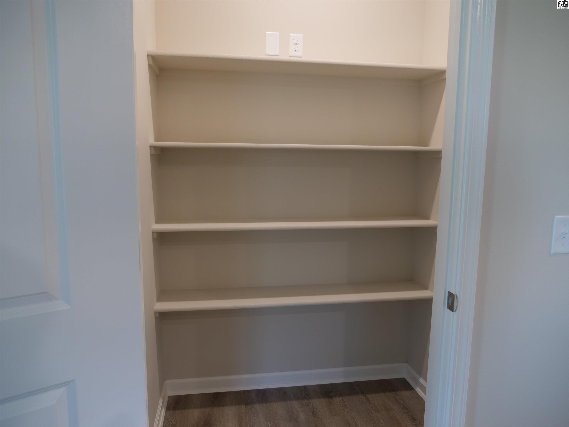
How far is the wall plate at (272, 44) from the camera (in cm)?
211.9
